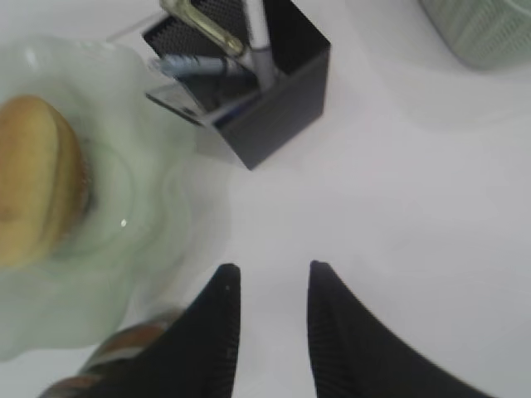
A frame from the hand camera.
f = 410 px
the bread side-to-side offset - 14.3 cm to the left
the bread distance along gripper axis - 14.0 cm
